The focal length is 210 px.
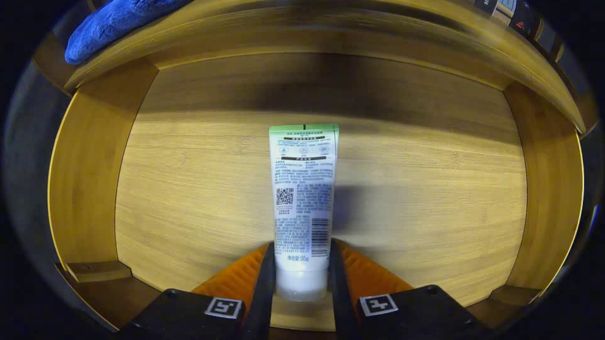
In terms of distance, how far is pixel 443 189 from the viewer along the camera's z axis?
142 millimetres

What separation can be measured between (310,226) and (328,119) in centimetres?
9.2

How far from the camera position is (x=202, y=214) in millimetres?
149

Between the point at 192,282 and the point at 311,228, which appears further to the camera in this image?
the point at 192,282

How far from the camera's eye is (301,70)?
0.529 feet

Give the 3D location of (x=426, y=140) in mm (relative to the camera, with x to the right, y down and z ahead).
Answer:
(103, -28, 148)

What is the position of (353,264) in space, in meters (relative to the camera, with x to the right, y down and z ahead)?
(0.031, 0.066, 0.110)

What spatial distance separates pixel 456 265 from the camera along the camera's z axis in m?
0.131

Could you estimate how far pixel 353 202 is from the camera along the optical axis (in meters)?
0.144

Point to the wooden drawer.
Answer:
(81, 171)

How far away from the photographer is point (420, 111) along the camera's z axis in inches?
5.94

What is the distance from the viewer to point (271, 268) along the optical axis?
4.46 inches

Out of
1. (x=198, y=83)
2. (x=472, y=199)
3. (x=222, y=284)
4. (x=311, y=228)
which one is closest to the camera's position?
(x=222, y=284)

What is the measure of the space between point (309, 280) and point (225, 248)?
0.073 m

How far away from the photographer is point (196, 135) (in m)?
0.159

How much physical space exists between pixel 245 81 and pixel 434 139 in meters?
0.173

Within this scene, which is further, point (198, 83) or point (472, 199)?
point (198, 83)

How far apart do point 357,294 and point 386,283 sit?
0.018 m
